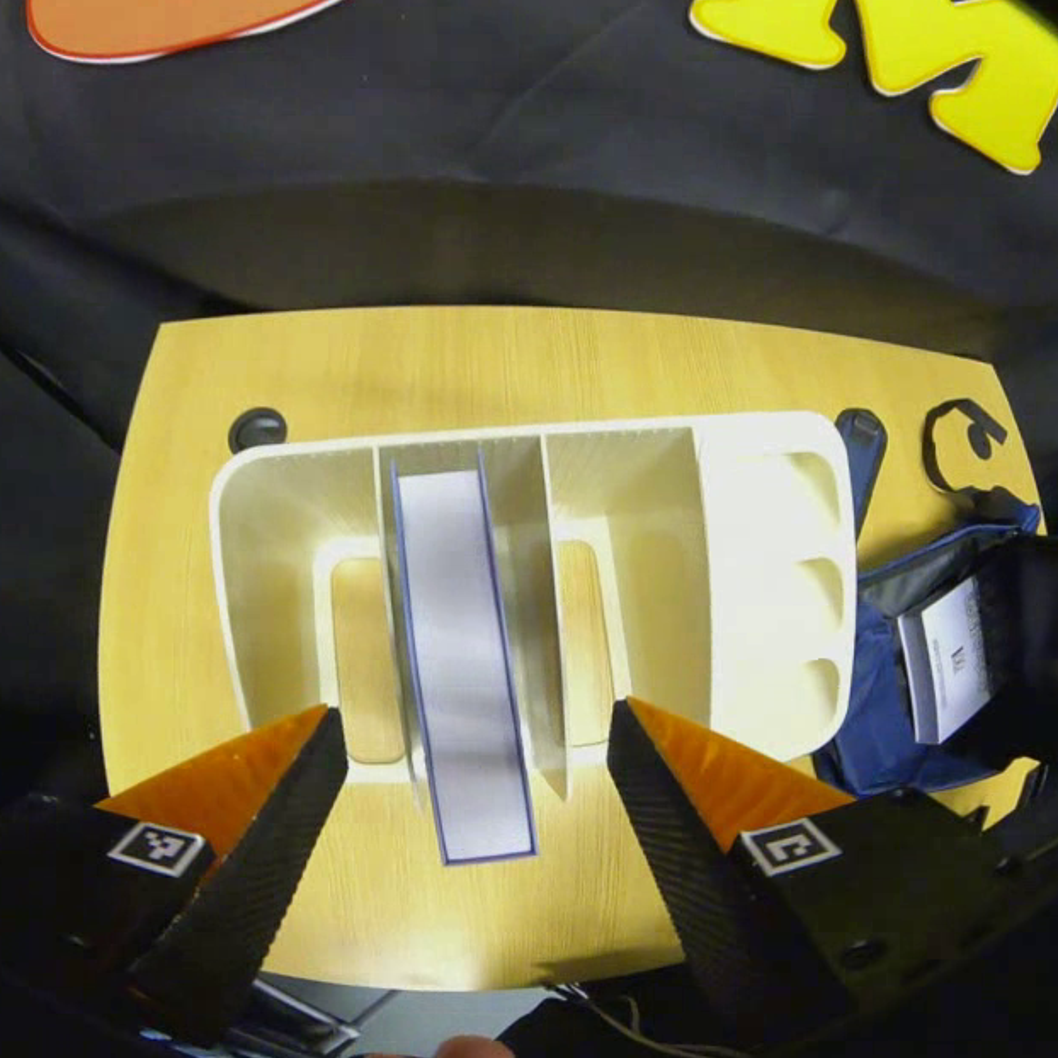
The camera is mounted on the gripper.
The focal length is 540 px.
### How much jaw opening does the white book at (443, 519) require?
About 3.1 centimeters across.

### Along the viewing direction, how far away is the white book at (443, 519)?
Somewhere near 17.6 centimeters.

